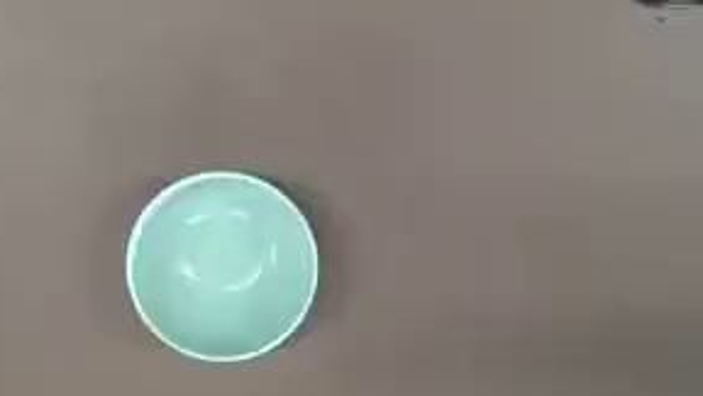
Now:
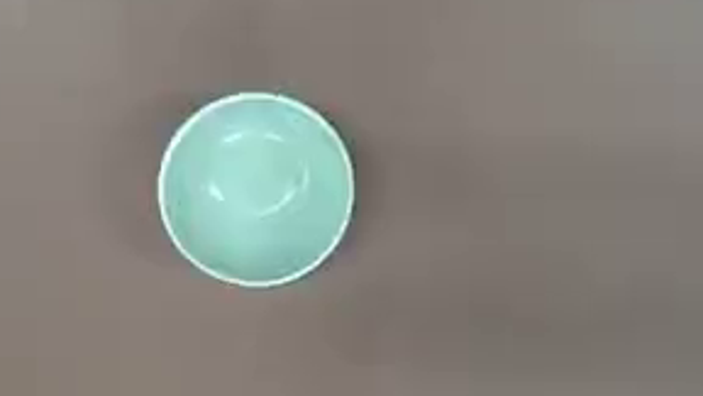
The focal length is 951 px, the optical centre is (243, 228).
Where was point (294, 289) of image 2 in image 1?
[271, 359]
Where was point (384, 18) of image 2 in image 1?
[336, 87]
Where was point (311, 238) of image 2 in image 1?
[282, 308]
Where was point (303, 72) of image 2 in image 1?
[263, 146]
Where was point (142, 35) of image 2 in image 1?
[104, 126]
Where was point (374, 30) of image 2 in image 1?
[327, 100]
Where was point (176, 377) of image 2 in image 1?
out of view
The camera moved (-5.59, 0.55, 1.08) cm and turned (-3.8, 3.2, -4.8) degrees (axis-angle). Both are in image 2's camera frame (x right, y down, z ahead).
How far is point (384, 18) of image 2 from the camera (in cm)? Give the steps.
Match in image 1: (336, 87)
Lens distortion: small
Corrected for the turn = (336, 87) rotated by (3.8, -3.2, 4.8) degrees = (298, 29)
Shift in x = 298 − 384 = -86 px
Pixels from centre = 298 − 243 = 55 px
Depth = (focal length × move right − pixels from centre × move ahead) ÷ shift = (951 × (-5.59) − 55 × 1.08) ÷ (-86) = (-5316.09 − 59.4) ÷ (-86) = -5375.49 ÷ (-86) = 62.5 cm
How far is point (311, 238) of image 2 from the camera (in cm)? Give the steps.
Match in image 1: (282, 308)
Lens distortion: small
Corrected for the turn = (282, 308) rotated by (3.8, -3.2, 4.8) degrees = (225, 246)
Shift in x = 225 − 311 = -86 px
Pixels from centre = 225 − 243 = -18 px
Depth = (focal length × move right − pixels from centre × move ahead) ÷ shift = (951 × (-5.59) − (-18) × 1.08) ÷ (-86) = (-5316.09 − (-19.44)) ÷ (-86) = -5296.65 ÷ (-86) = 61.6 cm
